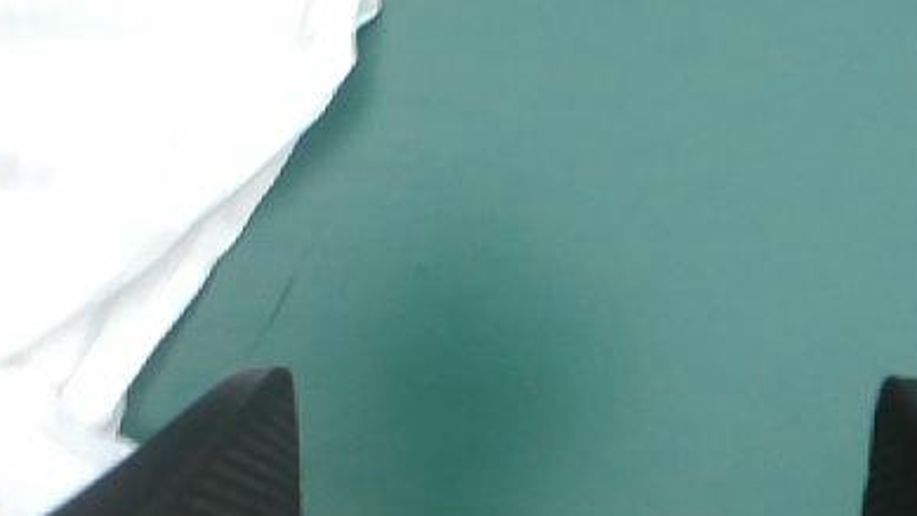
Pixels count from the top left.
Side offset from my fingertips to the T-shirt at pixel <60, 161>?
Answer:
0.141 m left
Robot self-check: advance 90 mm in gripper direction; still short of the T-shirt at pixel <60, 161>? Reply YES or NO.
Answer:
YES
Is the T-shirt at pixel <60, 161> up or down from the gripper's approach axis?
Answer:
down
